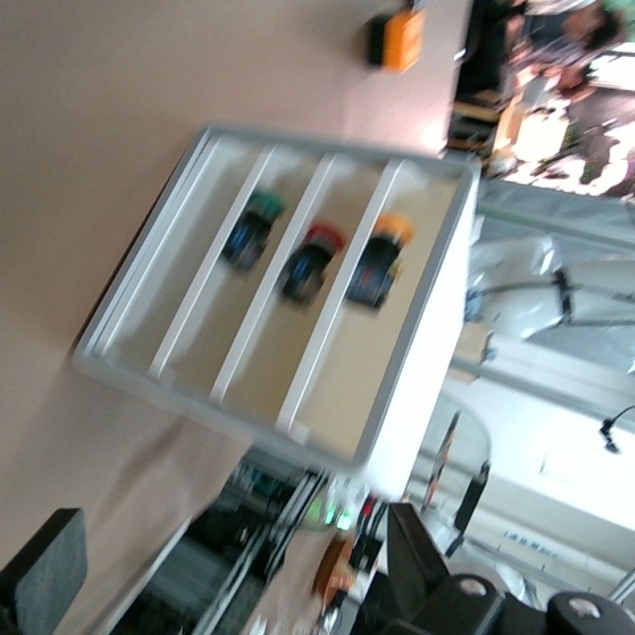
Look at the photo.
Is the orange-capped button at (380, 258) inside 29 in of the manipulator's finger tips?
yes

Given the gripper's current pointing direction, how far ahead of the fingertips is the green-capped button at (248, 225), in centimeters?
33.4 cm

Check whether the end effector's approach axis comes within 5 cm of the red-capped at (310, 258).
no

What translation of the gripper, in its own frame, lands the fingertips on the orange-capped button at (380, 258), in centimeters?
10.1 cm to the right, 9.3 cm up, 27.2 cm forward

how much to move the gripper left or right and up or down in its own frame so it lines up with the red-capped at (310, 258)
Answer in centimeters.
4.5 cm to the right, 9.4 cm up

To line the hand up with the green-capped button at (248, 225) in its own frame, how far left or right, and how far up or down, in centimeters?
1.2 cm to the left, 12.6 cm up

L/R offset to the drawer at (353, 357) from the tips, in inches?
3.0 in to the right

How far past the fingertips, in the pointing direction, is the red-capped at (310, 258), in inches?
12.3 in

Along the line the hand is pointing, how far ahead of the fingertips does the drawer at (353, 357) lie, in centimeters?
25.0 cm

